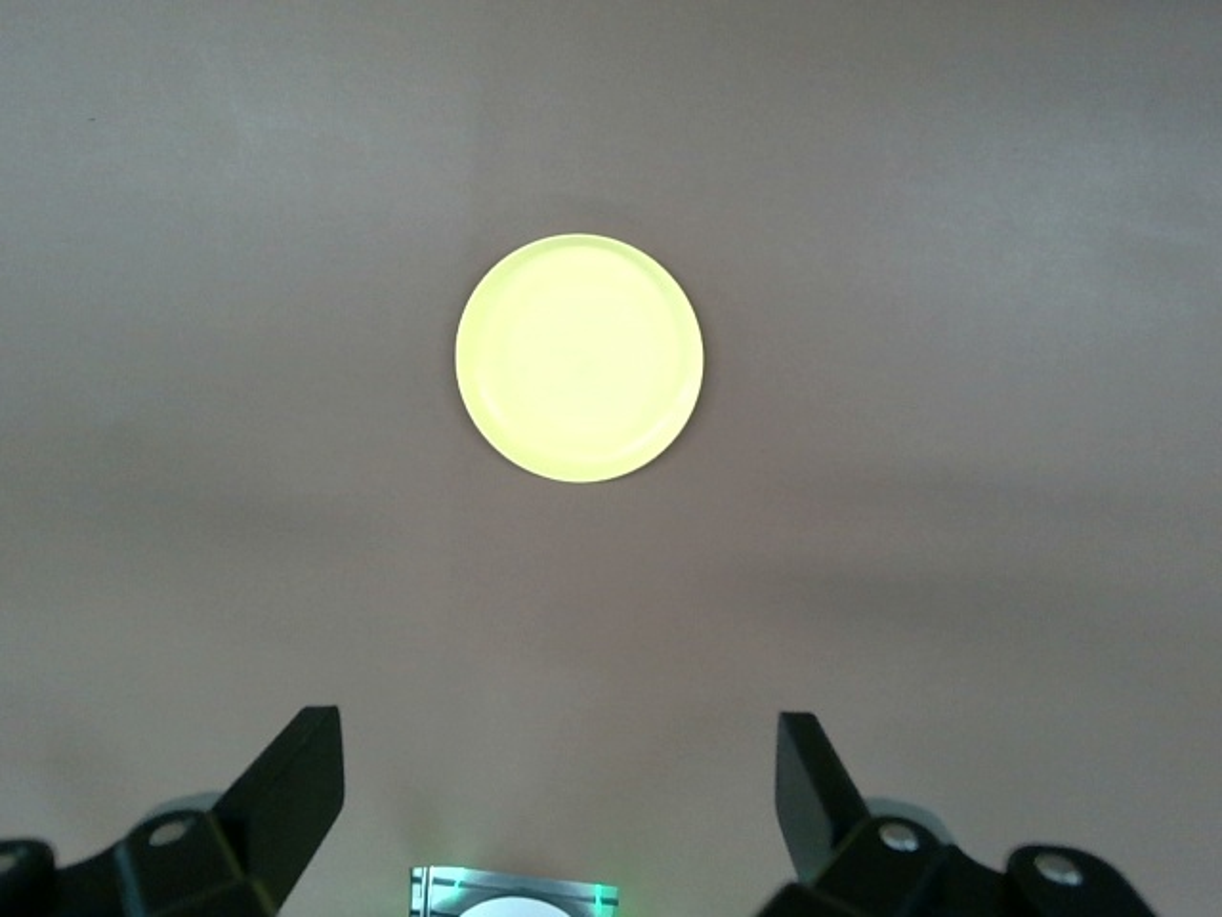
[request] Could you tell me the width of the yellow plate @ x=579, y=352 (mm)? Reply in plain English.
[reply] 186 millimeters, roughly.
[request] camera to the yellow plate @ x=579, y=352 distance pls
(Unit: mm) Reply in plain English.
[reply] That's 566 millimeters.
